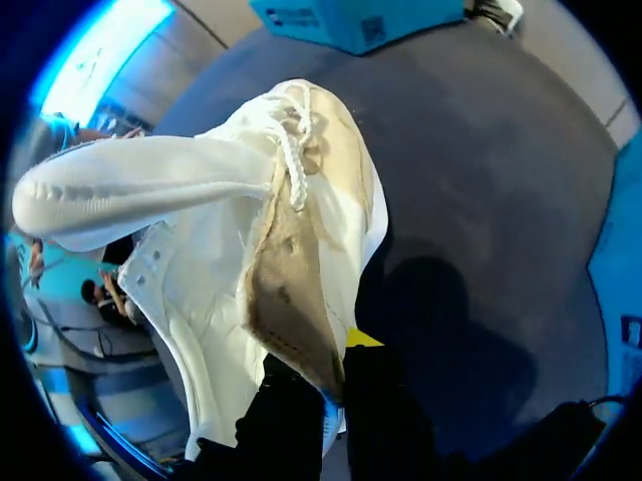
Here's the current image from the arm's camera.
From the lens, pixel (437, 226) is about 16.7 cm away.
Pixel (503, 217) appears at a camera distance of 14.7 cm.
In camera coordinates, pixel (506, 155) has a depth of 14.8 cm.
Relative to the camera, pixel (438, 148) sits at a depth of 17.3 cm.
From pixel (421, 314) to pixel (503, 217) it is 11.6 cm.
Taking depth into account, pixel (433, 405) and pixel (506, 155) are 25.7 cm apart.
Pixel (461, 165) and pixel (437, 226) are 6.8 cm apart.
